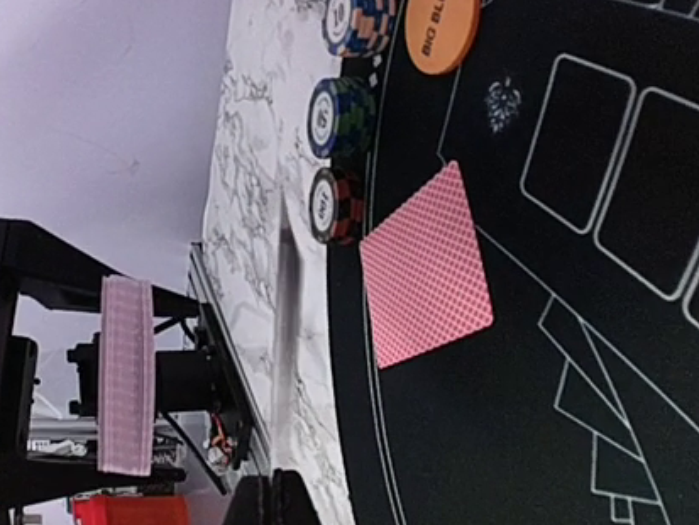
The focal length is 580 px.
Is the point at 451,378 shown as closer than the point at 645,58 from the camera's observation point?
No

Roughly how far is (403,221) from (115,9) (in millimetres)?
473

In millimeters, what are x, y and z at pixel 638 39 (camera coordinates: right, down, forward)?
(79, -56, 135)

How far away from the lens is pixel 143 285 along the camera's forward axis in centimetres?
17.5

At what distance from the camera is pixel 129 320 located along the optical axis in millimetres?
171

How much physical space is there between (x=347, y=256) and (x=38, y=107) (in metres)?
0.471

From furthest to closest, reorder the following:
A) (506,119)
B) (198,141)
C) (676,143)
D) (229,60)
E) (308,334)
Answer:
(198,141) → (229,60) → (308,334) → (506,119) → (676,143)

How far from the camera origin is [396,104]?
0.253 metres

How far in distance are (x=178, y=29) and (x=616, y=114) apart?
0.553 m

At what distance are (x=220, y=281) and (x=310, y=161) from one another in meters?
0.263

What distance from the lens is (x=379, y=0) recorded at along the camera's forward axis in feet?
0.807

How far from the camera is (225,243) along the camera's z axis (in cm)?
55.3

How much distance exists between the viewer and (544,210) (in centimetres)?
17.4

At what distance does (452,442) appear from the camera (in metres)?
0.217

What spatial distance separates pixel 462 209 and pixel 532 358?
6.2 centimetres

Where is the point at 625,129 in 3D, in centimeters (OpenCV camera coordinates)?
(7.5, -3.4, 14.3)

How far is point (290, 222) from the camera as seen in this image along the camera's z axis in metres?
0.389

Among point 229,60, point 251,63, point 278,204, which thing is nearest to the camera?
point 278,204

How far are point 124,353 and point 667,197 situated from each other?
0.519 ft

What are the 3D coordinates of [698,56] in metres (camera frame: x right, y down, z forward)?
(0.087, -0.047, 0.119)

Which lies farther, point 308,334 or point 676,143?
point 308,334

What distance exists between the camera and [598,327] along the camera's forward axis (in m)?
0.155

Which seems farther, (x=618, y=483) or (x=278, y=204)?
(x=278, y=204)
